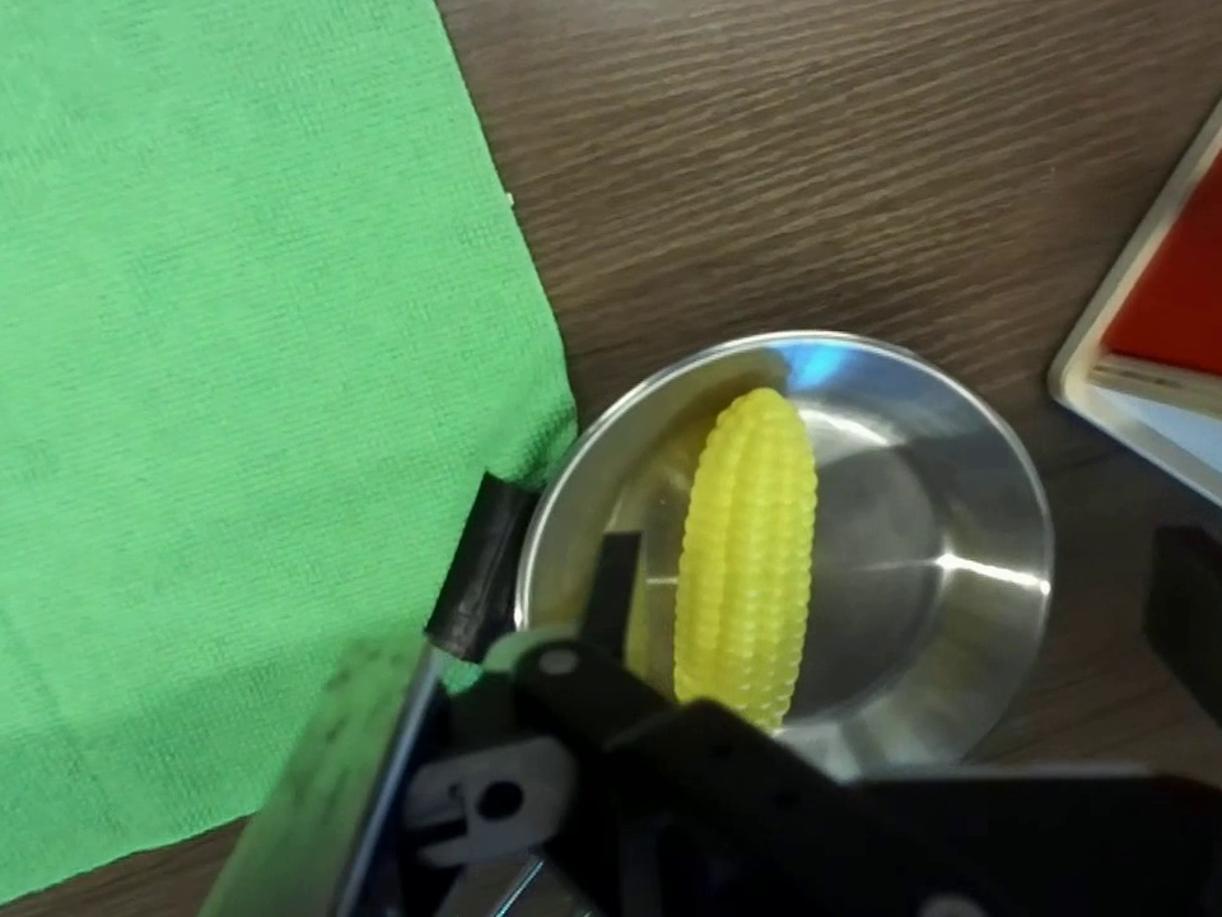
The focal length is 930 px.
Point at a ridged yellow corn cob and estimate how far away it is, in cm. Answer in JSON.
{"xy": [746, 543], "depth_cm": 20.9}
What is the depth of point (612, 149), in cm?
22.5
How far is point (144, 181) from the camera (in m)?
0.21
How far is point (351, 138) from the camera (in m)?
0.21
